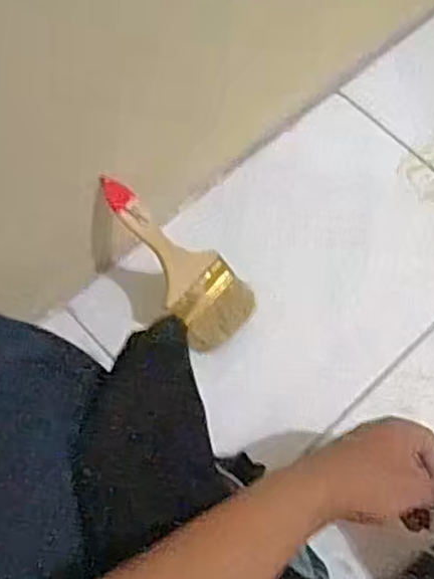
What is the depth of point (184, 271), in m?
0.597
